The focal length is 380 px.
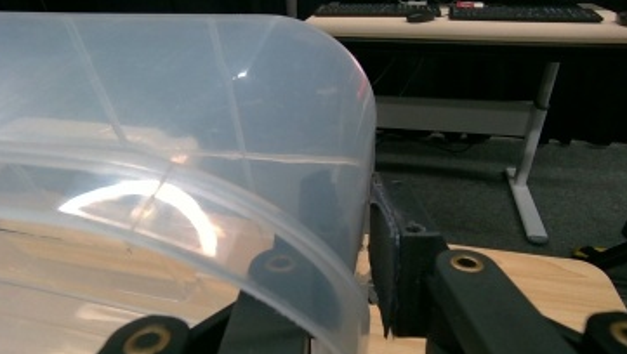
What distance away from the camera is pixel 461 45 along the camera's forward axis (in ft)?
3.290

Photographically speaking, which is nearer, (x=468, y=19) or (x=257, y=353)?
(x=257, y=353)

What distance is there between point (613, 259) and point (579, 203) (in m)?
0.530

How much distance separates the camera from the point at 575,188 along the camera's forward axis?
168.0 centimetres

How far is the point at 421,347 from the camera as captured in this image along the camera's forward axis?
339 mm

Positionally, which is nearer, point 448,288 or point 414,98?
point 448,288

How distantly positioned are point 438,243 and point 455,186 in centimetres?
176.8

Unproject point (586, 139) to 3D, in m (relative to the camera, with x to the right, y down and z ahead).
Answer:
(1.450, -0.199, 1.966)

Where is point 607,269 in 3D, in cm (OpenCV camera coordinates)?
(91.2, 28.9, 114.6)

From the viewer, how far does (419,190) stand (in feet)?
5.661

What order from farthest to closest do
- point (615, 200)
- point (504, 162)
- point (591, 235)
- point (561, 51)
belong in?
point (504, 162) > point (615, 200) > point (591, 235) > point (561, 51)

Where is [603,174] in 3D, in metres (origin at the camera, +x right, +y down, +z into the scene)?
(1.381, -0.013, 1.757)

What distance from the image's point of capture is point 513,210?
1.565 m

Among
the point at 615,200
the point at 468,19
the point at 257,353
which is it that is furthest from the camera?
the point at 615,200

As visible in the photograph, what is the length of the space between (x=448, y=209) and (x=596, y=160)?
0.920m

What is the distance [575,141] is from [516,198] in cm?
75.5

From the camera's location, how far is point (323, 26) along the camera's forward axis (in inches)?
45.42

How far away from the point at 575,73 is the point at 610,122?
0.353 m

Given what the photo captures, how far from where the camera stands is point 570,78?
181.1 centimetres

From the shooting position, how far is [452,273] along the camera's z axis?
0.068 meters

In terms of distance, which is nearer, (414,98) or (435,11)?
(435,11)

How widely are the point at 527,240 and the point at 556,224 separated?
18.0 centimetres

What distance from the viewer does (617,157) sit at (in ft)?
6.186
